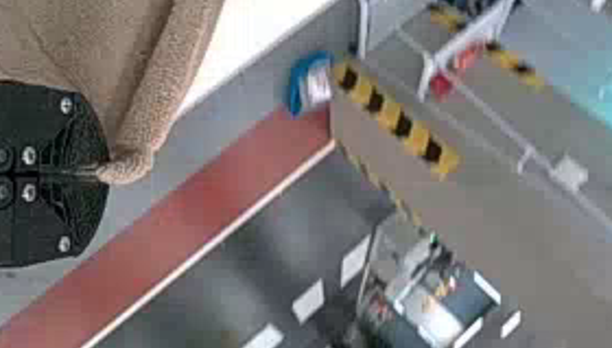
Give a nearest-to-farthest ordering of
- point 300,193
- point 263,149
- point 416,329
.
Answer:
point 263,149 < point 300,193 < point 416,329

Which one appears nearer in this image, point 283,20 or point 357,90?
point 283,20

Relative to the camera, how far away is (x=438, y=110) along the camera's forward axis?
2.268 m

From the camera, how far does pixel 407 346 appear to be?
13571 mm

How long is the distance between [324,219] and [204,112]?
9.111 ft

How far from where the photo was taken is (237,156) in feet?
8.117

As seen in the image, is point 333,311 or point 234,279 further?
point 333,311

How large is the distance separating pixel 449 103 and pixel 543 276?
89.1cm

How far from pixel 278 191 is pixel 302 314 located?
16.623 feet

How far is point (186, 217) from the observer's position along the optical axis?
2.563m

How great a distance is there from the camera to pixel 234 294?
14.250ft

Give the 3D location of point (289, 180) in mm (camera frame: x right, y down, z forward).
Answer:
(-118, 44, 3225)

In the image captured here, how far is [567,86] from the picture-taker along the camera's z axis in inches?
92.94

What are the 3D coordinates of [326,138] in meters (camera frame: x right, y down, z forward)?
(0.131, -0.233, 3.180)

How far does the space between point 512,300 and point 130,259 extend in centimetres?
204.9

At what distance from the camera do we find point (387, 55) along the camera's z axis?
248.7 centimetres

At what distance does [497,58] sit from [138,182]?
1.846m

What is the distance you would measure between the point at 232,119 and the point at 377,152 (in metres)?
0.908

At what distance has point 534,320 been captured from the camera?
8.441ft

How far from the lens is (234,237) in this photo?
3304mm

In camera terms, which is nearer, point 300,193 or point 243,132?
point 243,132

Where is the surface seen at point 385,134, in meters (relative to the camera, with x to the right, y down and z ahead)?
(0.403, -0.202, 2.468)

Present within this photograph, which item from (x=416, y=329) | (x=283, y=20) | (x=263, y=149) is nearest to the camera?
(x=283, y=20)
